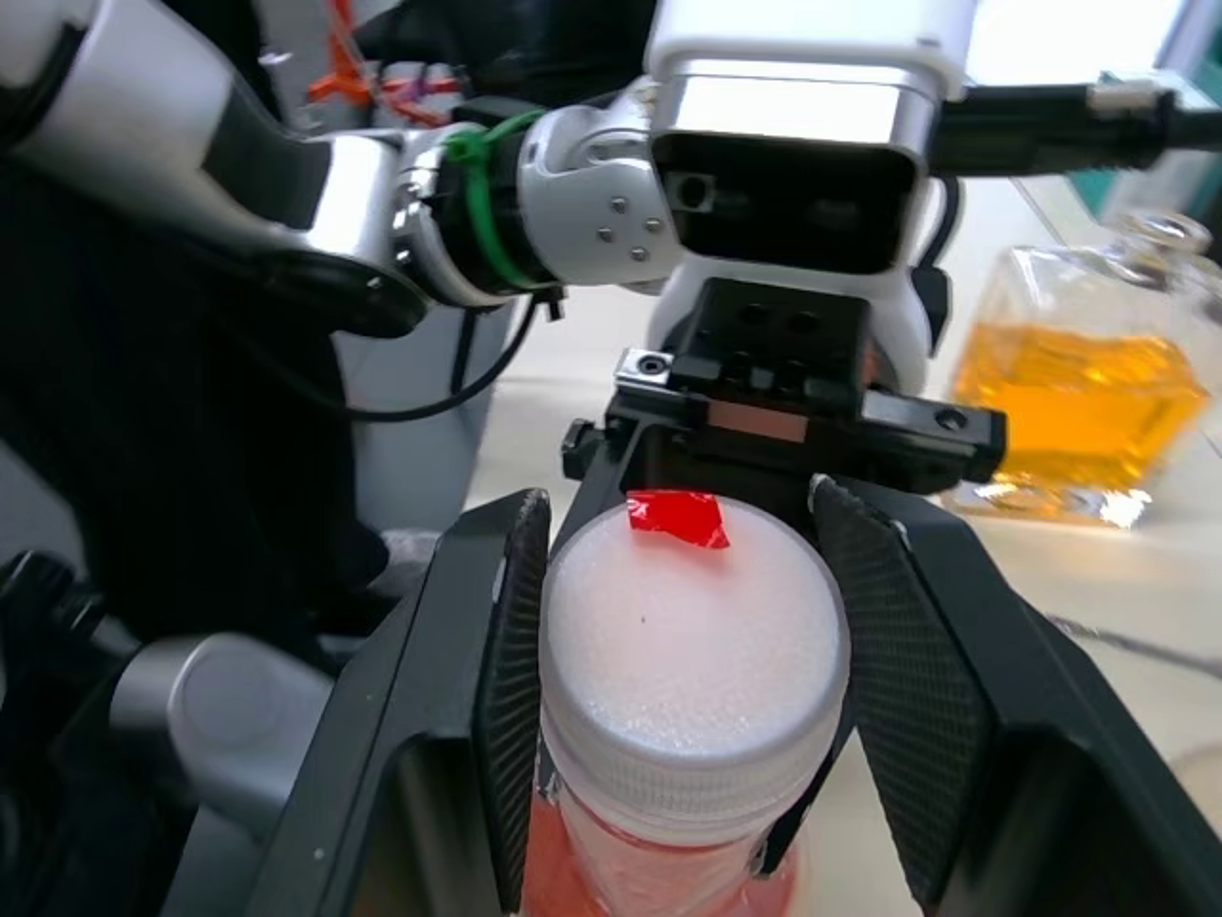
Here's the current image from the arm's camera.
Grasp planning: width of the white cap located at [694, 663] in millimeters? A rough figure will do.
34 millimetres
